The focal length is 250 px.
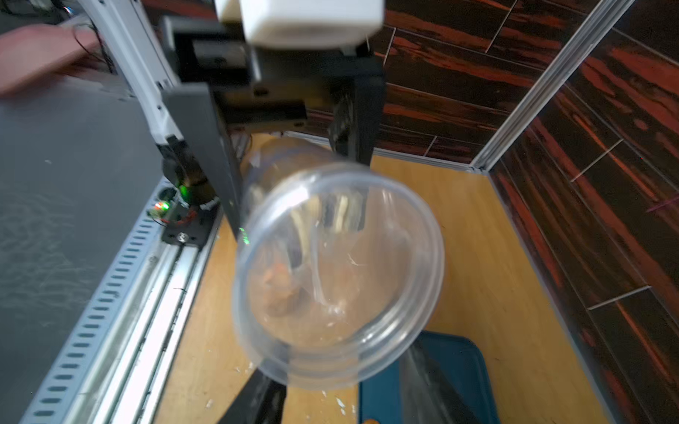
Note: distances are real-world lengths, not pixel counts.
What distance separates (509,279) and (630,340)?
0.19m

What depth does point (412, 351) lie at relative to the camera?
0.288ft

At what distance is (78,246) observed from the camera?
1.289 ft

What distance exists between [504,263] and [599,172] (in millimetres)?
245

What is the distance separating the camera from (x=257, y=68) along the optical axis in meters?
0.12

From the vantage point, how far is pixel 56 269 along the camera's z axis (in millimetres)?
369

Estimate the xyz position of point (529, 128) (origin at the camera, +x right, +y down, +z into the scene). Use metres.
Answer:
(0.516, -0.213, 0.675)

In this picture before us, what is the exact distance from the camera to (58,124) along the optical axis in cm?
51.9

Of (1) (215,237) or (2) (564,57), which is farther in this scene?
(2) (564,57)

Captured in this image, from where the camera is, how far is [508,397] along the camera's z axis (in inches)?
15.97

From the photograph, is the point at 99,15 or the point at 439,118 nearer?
the point at 99,15

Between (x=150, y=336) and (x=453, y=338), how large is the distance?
0.48 metres

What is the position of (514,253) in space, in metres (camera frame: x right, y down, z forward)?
(0.424, 0.094, 0.601)

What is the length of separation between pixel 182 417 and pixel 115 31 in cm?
44.1

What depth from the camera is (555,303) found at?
53.8cm

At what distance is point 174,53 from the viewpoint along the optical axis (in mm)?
108

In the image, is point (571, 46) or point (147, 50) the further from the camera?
point (571, 46)

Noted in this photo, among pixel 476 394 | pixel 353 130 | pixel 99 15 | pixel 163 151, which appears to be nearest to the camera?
pixel 353 130

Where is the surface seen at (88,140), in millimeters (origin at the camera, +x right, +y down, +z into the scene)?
(-521, -138, 511)

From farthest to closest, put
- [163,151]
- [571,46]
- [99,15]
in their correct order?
[571,46] → [163,151] → [99,15]

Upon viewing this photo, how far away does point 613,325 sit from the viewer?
451 millimetres

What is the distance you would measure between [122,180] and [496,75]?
863 mm

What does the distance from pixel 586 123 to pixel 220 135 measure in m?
0.74
